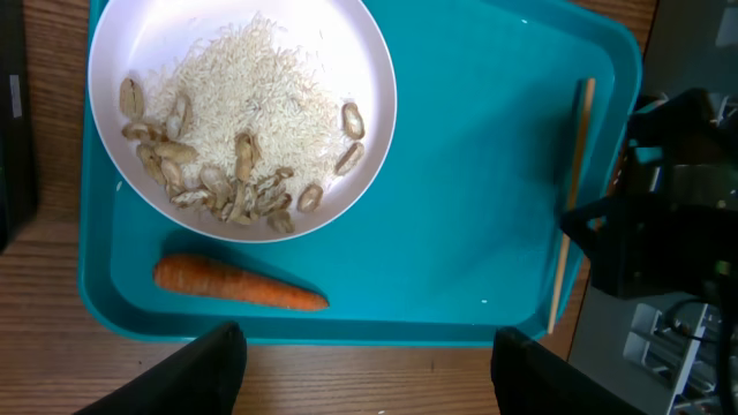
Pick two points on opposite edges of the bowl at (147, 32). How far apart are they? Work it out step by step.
Physical size ≈ 18.4 cm
Edge pixels: (95, 121), (394, 121)
Size in pixels = 394 − 95 = 299 px
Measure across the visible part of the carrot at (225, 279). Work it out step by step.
Physical size ≈ 11.0 cm
Edge pixels: (155, 269), (310, 292)
Size in pixels = √((310 − 155)² + (292 − 269)²) = 157 px
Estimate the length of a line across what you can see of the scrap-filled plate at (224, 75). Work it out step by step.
Physical size ≈ 18.4 cm
Edge pixels: (95, 121), (394, 121)
Size in pixels = 394 − 95 = 299 px
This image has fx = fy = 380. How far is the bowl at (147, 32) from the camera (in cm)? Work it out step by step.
Depth = focal length × physical size / size in pixels = 380 × 18.4 / 299 = 23.4 cm
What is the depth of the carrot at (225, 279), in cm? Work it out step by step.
Depth = focal length × physical size / size in pixels = 380 × 11.0 / 157 = 26.6 cm
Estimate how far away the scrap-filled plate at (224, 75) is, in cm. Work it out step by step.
Depth = focal length × physical size / size in pixels = 380 × 18.4 / 299 = 23.4 cm
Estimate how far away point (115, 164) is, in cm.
22.3
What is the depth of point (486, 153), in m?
0.32
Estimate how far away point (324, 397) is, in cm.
33.9
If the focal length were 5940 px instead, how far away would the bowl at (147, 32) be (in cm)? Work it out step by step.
Depth = focal length × physical size / size in pixels = 5940 × 18.4 / 299 = 365.5 cm
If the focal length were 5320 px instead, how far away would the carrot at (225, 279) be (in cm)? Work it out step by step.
Depth = focal length × physical size / size in pixels = 5320 × 11.0 / 157 = 372.7 cm
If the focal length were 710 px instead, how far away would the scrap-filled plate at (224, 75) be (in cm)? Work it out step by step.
Depth = focal length × physical size / size in pixels = 710 × 18.4 / 299 = 43.7 cm
